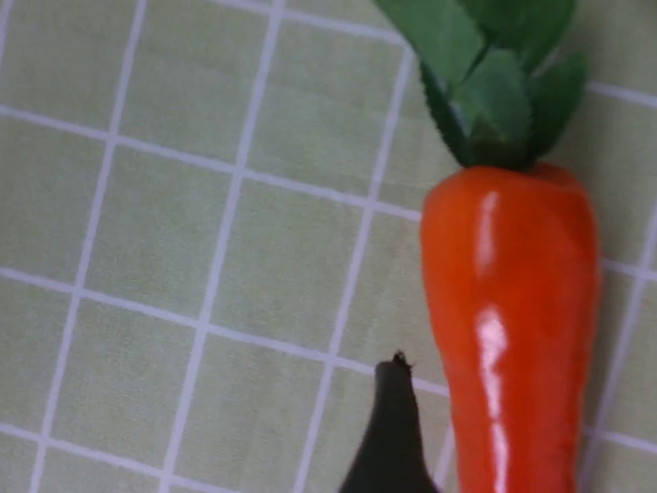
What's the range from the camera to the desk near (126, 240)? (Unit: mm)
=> 200 mm
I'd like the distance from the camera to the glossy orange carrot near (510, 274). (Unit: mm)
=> 168 mm
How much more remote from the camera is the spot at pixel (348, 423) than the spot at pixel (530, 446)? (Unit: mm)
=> 27 mm
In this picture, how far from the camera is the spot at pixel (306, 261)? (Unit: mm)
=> 199 mm
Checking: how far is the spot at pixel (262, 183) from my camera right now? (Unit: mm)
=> 198 mm
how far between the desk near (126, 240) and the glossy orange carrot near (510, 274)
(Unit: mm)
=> 119 mm
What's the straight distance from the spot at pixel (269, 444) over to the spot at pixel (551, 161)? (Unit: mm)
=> 126 mm
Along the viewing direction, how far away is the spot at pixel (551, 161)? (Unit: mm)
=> 194 mm
